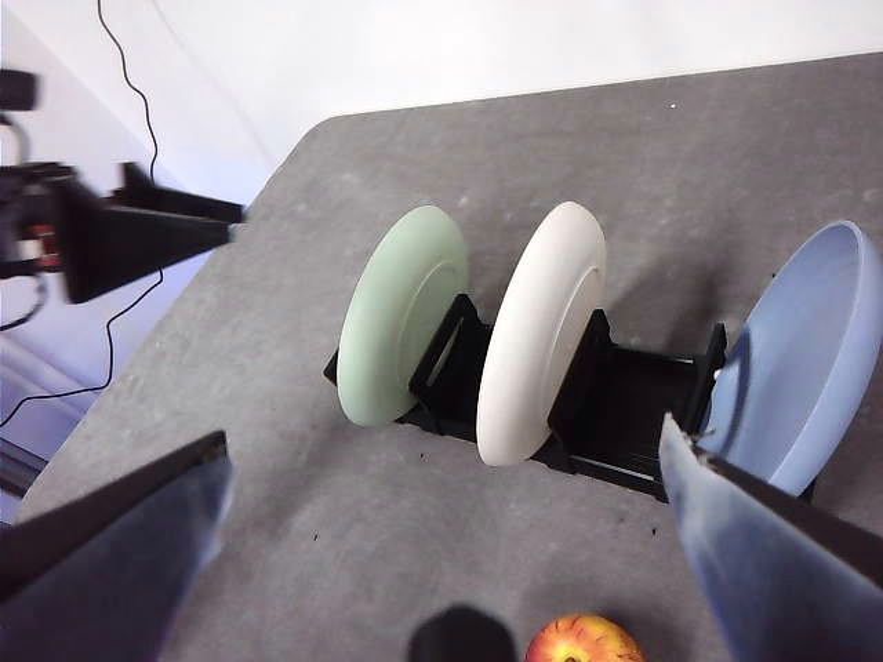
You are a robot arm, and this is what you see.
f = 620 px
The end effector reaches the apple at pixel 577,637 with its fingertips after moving 0.074 m right, 0.231 m down and 0.162 m forward.
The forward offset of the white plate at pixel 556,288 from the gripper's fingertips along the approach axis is 0.244 m.
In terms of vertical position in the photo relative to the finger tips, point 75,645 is further down.
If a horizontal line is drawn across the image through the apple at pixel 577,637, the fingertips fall above it.
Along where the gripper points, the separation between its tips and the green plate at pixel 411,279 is 0.340 m.
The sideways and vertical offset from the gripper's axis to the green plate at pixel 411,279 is 0.030 m left and 0.064 m down.
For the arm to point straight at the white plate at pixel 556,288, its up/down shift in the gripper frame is 0.041 m down.
